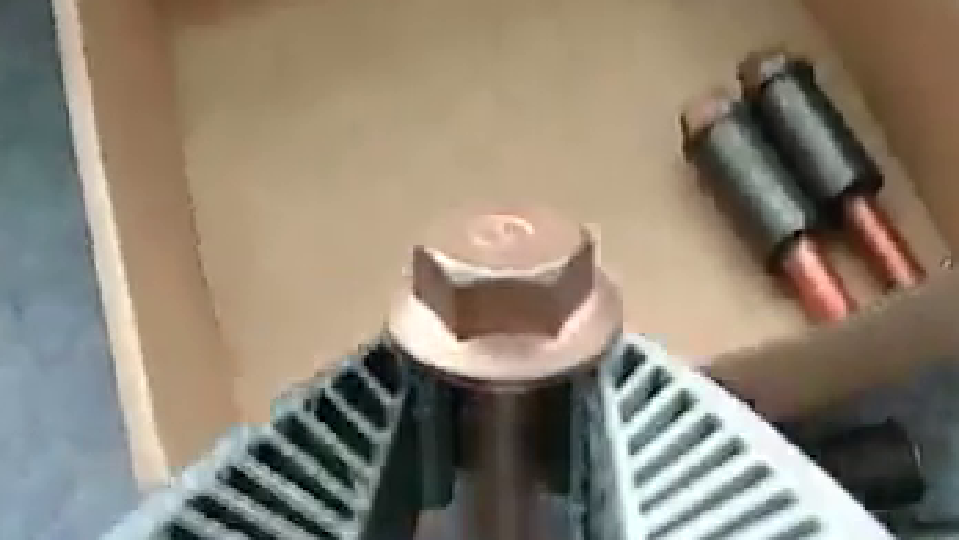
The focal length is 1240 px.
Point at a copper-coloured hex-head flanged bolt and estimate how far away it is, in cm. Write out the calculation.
Position in the image: (745, 177)
Edges: (739, 228), (797, 190)
Size in pixels = √((797 − 739)² + (228 − 190)²) = 69 px
Physical size ≈ 1.5 cm
Depth = focal length × physical size / size in pixels = 1240 × 1.5 / 69 = 27.0 cm
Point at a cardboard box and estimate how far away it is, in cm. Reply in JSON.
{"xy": [343, 31], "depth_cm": 33.6}
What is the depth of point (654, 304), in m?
0.286
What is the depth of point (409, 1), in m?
0.341
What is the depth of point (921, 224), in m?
0.290
